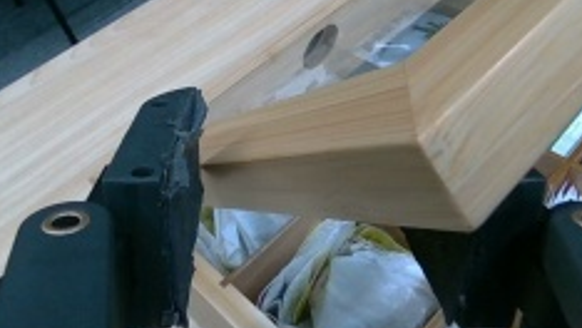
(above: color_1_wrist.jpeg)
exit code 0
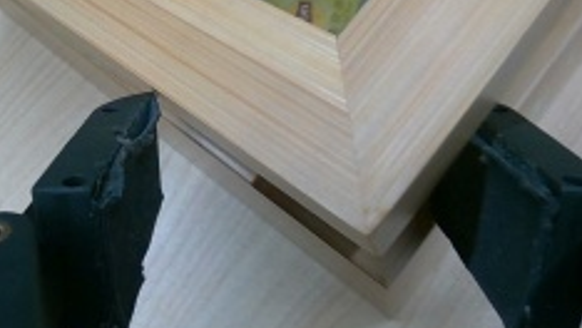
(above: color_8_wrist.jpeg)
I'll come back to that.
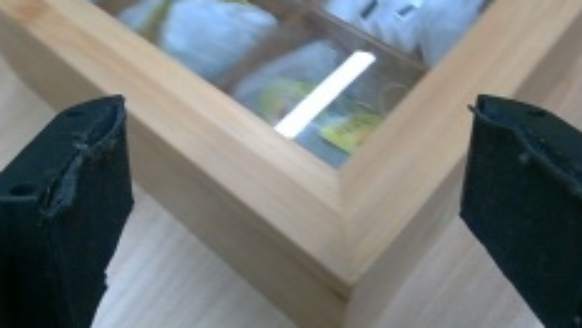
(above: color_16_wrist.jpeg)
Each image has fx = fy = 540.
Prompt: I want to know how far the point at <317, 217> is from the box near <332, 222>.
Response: 0.4 centimeters

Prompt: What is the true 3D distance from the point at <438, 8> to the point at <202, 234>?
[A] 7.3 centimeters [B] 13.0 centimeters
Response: B

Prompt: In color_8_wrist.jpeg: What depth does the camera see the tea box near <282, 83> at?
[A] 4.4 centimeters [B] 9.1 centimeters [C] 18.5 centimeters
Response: B

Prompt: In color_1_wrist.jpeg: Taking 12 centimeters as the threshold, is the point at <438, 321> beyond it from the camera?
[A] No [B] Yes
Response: B

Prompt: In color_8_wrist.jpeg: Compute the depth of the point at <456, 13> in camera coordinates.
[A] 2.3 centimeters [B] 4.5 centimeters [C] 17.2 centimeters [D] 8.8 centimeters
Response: D

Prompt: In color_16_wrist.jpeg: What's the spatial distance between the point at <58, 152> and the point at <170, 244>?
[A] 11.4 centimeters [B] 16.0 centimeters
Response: B

